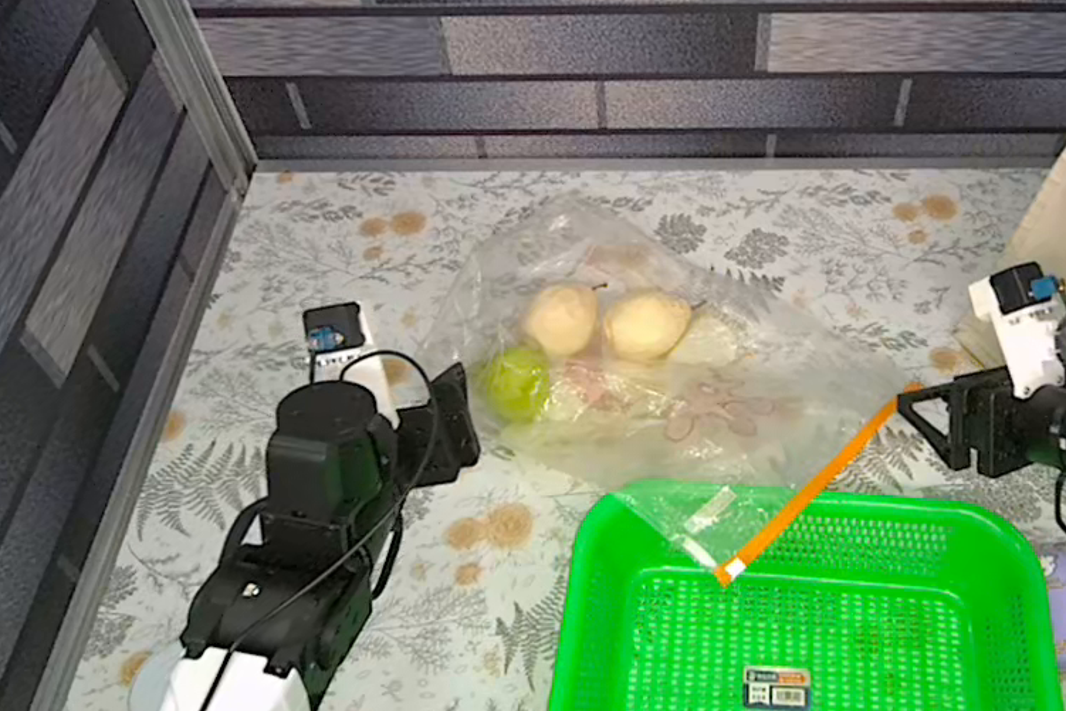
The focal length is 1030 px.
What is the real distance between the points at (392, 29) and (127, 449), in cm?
51.6
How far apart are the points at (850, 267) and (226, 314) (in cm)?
67.7
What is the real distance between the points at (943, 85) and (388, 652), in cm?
83.8
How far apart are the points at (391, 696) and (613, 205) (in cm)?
57.2
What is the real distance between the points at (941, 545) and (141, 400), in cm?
81.8
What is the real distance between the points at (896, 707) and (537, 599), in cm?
31.5
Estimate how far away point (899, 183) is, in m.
1.223
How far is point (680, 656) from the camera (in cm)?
86.9
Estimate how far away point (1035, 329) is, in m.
0.736
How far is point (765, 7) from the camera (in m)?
1.118
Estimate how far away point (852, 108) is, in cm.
122.0
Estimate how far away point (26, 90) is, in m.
0.874
